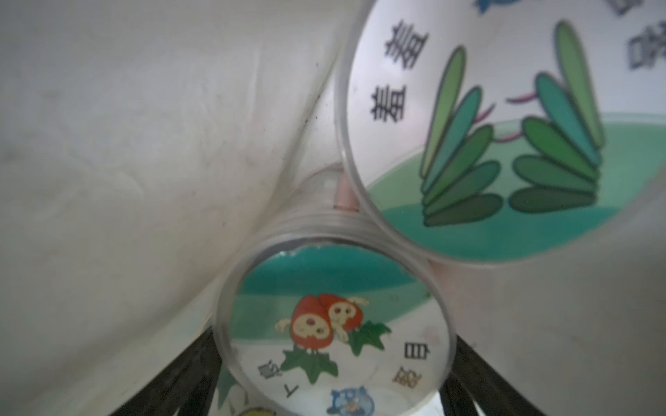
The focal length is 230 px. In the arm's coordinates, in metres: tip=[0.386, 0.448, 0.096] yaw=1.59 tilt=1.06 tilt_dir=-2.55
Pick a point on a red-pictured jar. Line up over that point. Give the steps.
Red-pictured jar: at (335, 324)
Where the gripper would land: (330, 339)
Offset right in the image ~ 0.019 m
Offset up in the image ~ 0.007 m
Image right, in the arm's axes = (cos(yaw), sin(yaw)) = (cos(1.59), sin(1.59)) = (-0.019, 1.000)
Image up, in the arm's axes = (-sin(yaw), cos(yaw)) = (-1.000, -0.019)
Move = offset right * image right + offset up * image up = 0.019 * (-0.019, 1.000) + 0.007 * (-1.000, -0.019) = (-0.007, 0.019) m
Goal = tip + move = (0.386, 0.448) + (-0.007, 0.019) = (0.379, 0.467) m
Distance to move = sqrt((-0.007)**2 + 0.019**2) = 0.02025 m
Already lined up (within 0.02 m)? 0.02025 >= 0.02, so no
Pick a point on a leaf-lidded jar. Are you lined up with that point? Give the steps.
Leaf-lidded jar: at (505, 126)
Where the gripper would land: (330, 339)
Offset right in the image ~ 0.072 m
Offset up in the image ~ 0.049 m
Image right, in the arm's axes = (cos(yaw), sin(yaw)) = (cos(1.59), sin(1.59)) = (-0.019, 1.000)
Image up, in the arm's axes = (-sin(yaw), cos(yaw)) = (-1.000, -0.019)
Move = offset right * image right + offset up * image up = 0.072 * (-0.019, 1.000) + 0.049 * (-1.000, -0.019) = (-0.050, 0.071) m
Goal = tip + move = (0.386, 0.448) + (-0.050, 0.071) = (0.336, 0.519) m
Distance to move = sqrt((-0.050)**2 + 0.071**2) = 0.087 m
Lined up (within 0.02 m)? 0.087 >= 0.02, so no
